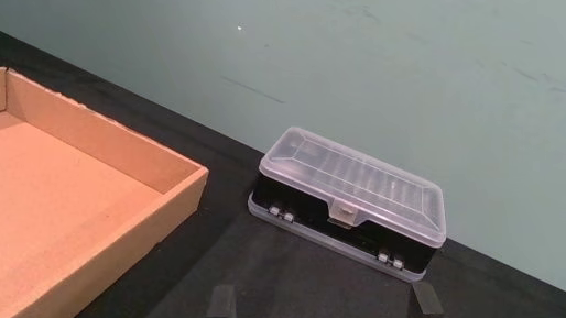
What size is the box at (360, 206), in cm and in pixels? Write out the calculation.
Actual size ≈ 15.0 cm
Opposite edges: (260, 164), (443, 242)
Apparent size = √((443 - 260)² + (242 - 164)²) = 199 px
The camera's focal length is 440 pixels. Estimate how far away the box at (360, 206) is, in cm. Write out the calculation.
Distance = focal length · actual size / apparent size = 440 · 15.0 / 199 = 33.2 cm
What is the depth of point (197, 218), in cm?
33.3
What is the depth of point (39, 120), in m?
0.363
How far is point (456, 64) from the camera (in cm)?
61.2
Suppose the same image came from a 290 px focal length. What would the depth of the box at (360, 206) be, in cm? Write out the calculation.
Distance = focal length · actual size / apparent size = 290 · 15.0 / 199 = 21.9 cm
